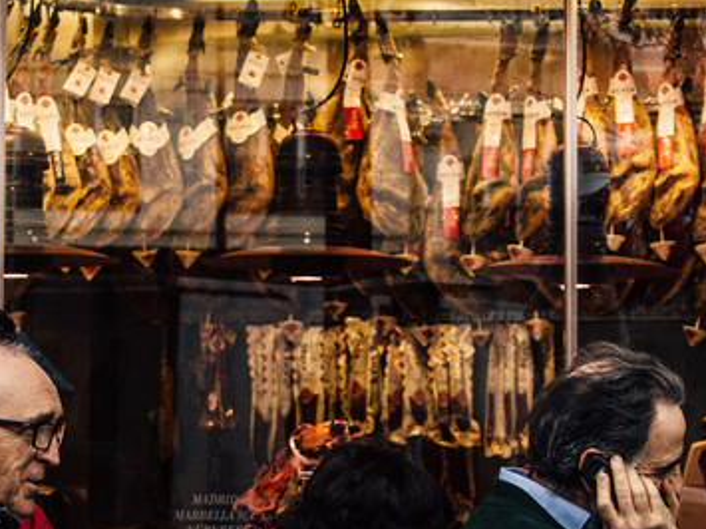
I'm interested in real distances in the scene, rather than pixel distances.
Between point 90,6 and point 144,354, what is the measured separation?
59.4 inches

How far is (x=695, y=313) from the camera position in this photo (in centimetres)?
596

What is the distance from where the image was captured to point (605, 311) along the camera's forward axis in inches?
229

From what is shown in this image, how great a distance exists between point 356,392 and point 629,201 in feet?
4.50

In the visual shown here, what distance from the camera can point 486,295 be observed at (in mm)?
6046

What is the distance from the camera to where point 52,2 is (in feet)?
19.9

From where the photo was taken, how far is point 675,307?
5938 millimetres

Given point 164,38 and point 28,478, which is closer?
point 28,478

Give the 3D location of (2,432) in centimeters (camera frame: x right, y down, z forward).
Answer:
(-64, 31, 261)

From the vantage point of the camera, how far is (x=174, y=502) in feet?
19.5

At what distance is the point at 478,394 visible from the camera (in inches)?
235

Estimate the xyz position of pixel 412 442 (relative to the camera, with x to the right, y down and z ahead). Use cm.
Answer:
(25, 74, 596)

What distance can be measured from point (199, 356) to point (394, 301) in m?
0.87

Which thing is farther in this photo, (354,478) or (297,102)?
(297,102)

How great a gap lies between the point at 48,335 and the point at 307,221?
50.7 inches

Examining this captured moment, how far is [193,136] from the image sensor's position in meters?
6.27

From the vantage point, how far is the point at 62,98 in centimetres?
623

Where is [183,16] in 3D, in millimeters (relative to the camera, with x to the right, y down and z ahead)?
(-735, -1075, 6320)

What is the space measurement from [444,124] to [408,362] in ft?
3.42

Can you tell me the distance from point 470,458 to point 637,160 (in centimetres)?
139

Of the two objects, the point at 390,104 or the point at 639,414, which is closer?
the point at 639,414
